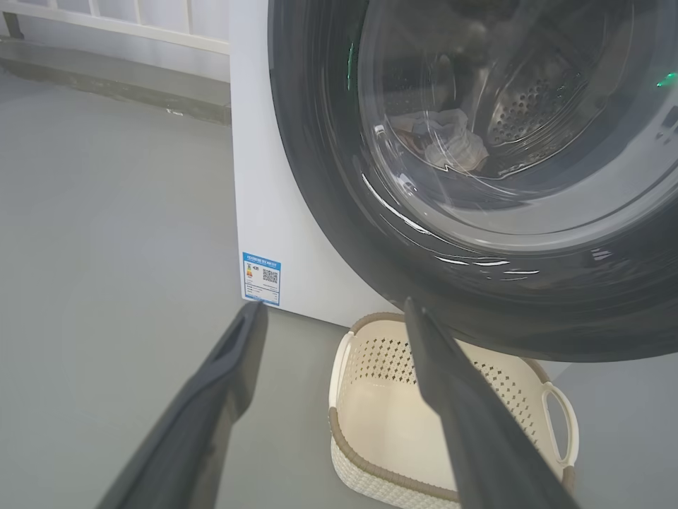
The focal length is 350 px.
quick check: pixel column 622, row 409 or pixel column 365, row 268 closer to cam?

Pixel column 365, row 268.

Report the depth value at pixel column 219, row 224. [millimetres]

792 millimetres.

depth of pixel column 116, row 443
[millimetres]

441 millimetres.

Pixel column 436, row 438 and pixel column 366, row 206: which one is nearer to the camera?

Pixel column 366, row 206.

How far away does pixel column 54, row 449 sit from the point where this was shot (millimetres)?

425 millimetres.

